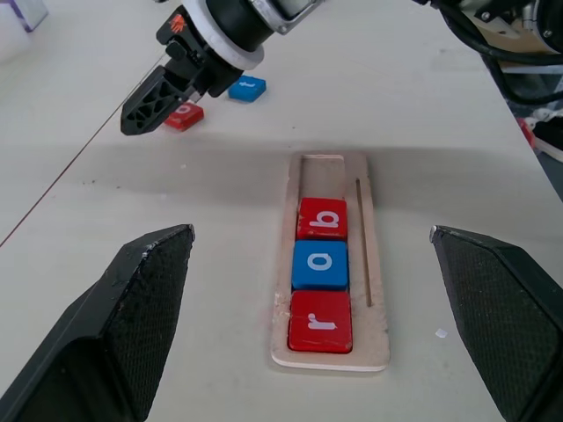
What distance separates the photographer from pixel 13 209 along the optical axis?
0.843 feet

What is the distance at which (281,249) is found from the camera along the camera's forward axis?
21.7 centimetres

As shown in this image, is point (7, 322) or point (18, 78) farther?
point (18, 78)

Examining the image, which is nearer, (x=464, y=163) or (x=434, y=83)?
(x=464, y=163)

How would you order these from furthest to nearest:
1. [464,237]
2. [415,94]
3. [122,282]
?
[415,94] → [464,237] → [122,282]

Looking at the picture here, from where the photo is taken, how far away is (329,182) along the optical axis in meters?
0.257

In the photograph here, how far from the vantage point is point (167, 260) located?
0.267ft

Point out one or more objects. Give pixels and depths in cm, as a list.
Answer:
- red block (186,115): 31.7 cm
- blue block (247,88): 34.8 cm

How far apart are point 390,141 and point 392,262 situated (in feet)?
0.408

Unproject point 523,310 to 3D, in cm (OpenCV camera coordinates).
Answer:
(4.6, 1.8, 6.5)

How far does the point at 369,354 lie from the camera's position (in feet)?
0.554

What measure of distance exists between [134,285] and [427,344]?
6.23 inches

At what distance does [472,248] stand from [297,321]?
0.114 meters

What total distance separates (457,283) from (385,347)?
9.6 cm

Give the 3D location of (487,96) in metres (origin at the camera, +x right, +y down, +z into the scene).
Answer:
(0.202, -0.118, 0.335)

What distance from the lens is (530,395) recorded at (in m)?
0.064

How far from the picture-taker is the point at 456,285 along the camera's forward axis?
0.089m

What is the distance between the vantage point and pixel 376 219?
0.234 meters
